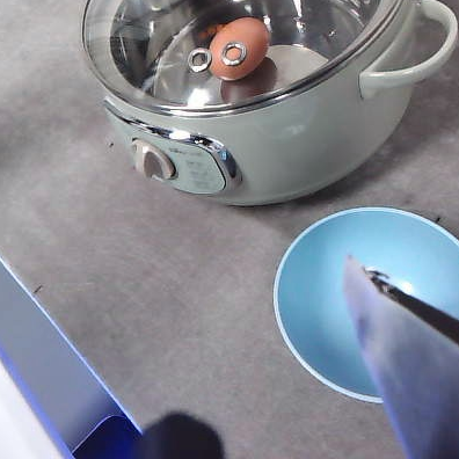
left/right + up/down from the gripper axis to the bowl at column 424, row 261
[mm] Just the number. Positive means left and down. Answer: [-164, 99]
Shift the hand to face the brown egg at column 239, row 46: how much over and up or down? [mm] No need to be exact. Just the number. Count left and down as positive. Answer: [-55, -20]
